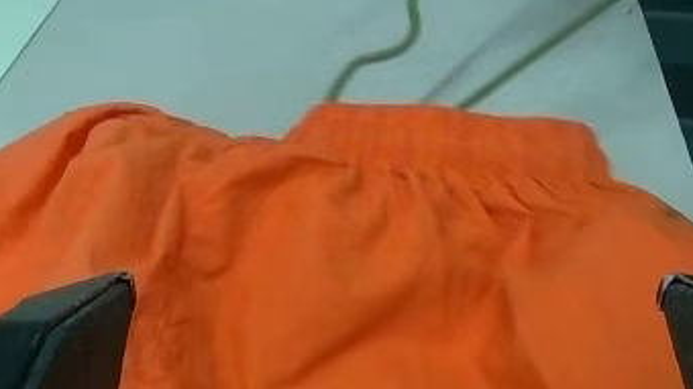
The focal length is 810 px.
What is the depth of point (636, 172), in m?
0.342
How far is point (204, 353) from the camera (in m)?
0.288
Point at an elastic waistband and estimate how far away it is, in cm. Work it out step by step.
Location: (418, 137)
Edge pixels: (297, 127), (600, 152)
Size in the image = sqrt((600 - 297)**2 + (152 - 127)**2) = 304 px
Real size ~ 12.5 cm
Distance = focal length * real size / size in the image = 810 * 12.5 / 304 = 33.3 cm
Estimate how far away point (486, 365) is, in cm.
26.3
